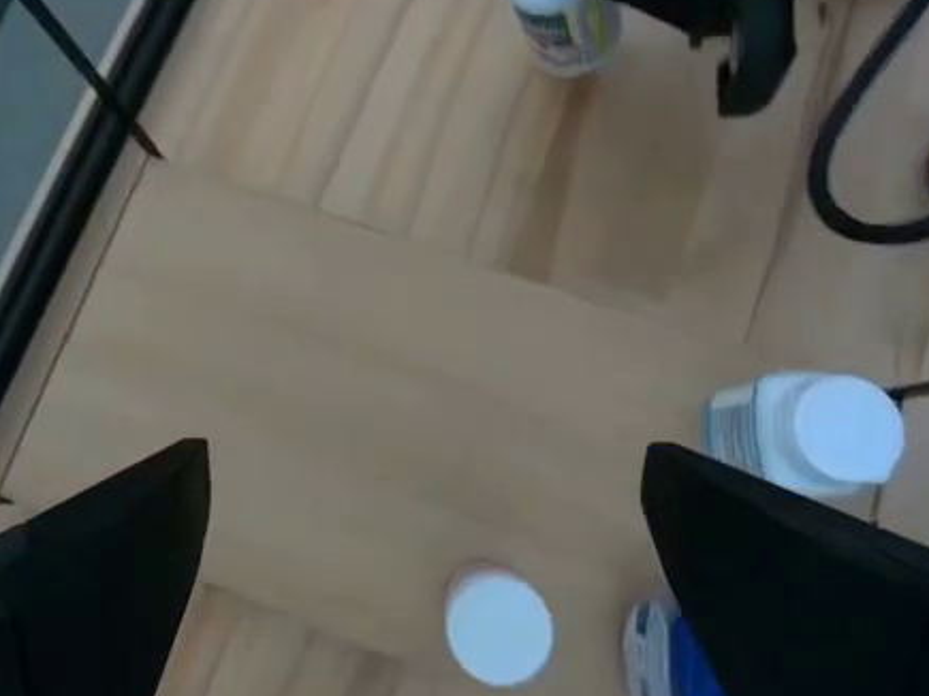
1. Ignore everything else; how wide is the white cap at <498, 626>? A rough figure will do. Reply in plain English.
The breadth of the white cap at <498, 626> is about 4 centimeters.
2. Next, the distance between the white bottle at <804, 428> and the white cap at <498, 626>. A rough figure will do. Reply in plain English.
The actual distance between the white bottle at <804, 428> and the white cap at <498, 626> is close to 13 centimeters.
